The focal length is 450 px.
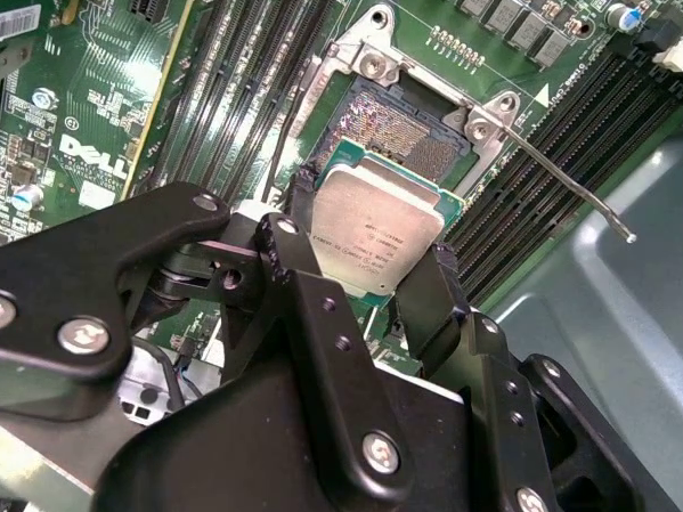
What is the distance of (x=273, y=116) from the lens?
6.57 inches

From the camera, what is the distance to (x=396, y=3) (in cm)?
14.7

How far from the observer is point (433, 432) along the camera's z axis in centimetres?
8.1

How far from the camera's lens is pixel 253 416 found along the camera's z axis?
0.065m

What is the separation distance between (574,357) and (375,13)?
145 millimetres

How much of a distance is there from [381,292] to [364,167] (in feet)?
0.153

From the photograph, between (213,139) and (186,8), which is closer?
(186,8)

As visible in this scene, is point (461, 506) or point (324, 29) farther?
point (324, 29)

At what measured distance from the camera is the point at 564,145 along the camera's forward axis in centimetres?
17.1

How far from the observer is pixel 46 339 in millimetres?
57

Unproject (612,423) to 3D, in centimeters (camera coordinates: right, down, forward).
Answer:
(9.0, 5.5, 14.9)

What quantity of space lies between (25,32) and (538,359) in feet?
0.533

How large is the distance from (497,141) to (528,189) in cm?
2.5

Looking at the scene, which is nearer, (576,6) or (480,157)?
(576,6)

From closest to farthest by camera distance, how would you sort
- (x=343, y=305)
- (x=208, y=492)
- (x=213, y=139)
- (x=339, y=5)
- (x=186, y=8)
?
(x=208, y=492)
(x=343, y=305)
(x=186, y=8)
(x=339, y=5)
(x=213, y=139)

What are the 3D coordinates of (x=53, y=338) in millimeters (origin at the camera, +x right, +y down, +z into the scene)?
(-38, 11, 58)

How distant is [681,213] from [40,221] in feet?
0.842

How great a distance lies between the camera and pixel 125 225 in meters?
0.085

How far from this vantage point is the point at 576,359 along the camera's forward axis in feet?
0.566

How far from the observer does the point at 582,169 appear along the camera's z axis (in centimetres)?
17.8

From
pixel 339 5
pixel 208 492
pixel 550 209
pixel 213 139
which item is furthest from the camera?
pixel 550 209

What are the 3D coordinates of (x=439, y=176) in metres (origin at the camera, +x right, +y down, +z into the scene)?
(0.039, -0.032, 0.180)

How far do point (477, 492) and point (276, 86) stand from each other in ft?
0.458
